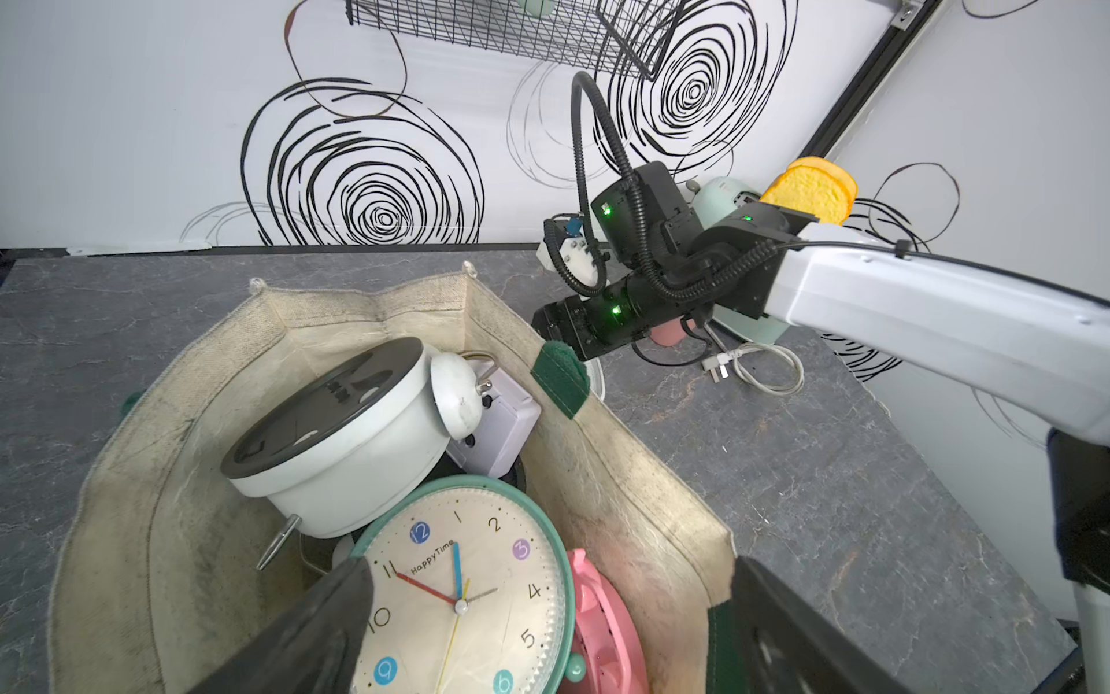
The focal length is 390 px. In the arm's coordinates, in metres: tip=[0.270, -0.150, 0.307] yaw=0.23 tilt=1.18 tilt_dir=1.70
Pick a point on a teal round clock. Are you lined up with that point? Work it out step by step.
Teal round clock: pixel (472, 615)
Going straight down, the gripper lands at: (483, 637)
Gap right in the image ≈ -0.007 m
Gap up in the image ≈ 0.009 m
Image right, in the arm's axes = (cos(yaw), sin(yaw)) = (cos(0.23), sin(0.23)) = (0.974, 0.228)
Image up, in the arm's axes = (-sin(yaw), cos(yaw)) = (-0.228, 0.974)
Move = gap right * image right + gap up * image up = -0.007 * (0.974, 0.228) + 0.009 * (-0.228, 0.974) = (-0.009, 0.007) m
New position = tip + move = (0.270, -0.150) + (-0.009, 0.007) = (0.261, -0.143) m
Length of the move = sqrt((-0.009)^2 + 0.007^2) = 0.011 m
Lined up (within 0.02 m)? 0.011 < 0.02, so yes
